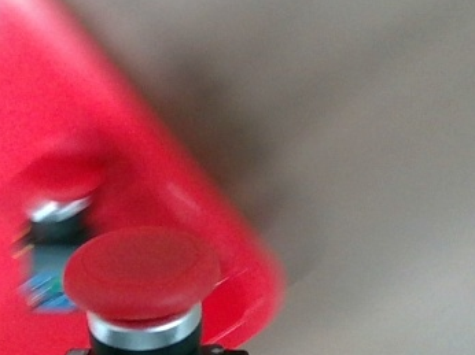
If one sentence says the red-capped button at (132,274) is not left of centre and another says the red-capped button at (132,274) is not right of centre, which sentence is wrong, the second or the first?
the first
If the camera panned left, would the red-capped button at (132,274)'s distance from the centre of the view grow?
no
